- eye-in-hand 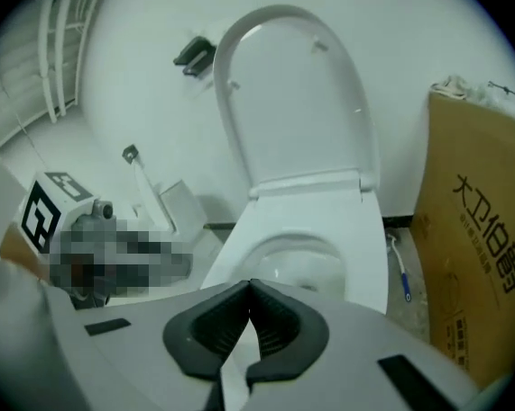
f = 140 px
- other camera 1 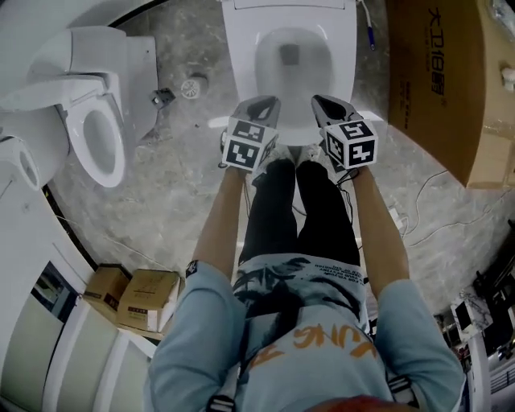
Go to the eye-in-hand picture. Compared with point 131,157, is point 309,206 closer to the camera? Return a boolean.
true
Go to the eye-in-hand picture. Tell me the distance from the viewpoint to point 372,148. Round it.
about 10 inches
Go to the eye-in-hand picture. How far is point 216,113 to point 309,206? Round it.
about 24 inches
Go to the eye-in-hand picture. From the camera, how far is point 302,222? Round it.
about 12 inches
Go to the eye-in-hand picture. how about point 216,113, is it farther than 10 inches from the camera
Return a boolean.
true
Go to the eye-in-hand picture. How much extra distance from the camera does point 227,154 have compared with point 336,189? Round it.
about 15 inches
